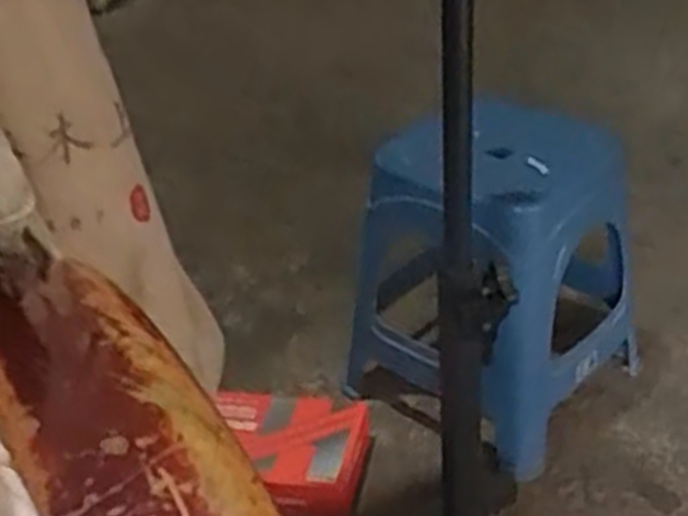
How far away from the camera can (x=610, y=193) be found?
1059 mm

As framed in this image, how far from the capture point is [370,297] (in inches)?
46.57

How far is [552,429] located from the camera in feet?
3.793

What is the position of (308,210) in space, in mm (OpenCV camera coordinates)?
(-56, -76, 1675)

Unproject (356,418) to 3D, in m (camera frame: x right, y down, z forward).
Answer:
(0.016, 0.196, 1.175)

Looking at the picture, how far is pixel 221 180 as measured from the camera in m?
1.846

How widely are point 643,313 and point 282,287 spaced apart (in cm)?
54.7

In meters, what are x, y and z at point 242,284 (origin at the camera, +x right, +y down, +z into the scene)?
(-0.153, 0.044, 1.523)

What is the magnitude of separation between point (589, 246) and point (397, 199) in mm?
256

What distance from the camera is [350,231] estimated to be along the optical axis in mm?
1491

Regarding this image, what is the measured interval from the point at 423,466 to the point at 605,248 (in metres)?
0.340

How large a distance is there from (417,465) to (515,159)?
14.66 inches

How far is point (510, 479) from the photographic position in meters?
1.116

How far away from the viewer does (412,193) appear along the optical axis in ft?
3.465

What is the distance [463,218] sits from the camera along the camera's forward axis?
24.77 inches

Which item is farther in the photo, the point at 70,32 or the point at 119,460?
the point at 70,32

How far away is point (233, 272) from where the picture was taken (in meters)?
1.552

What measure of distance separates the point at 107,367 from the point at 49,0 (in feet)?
1.195

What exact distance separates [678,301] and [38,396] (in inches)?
47.72
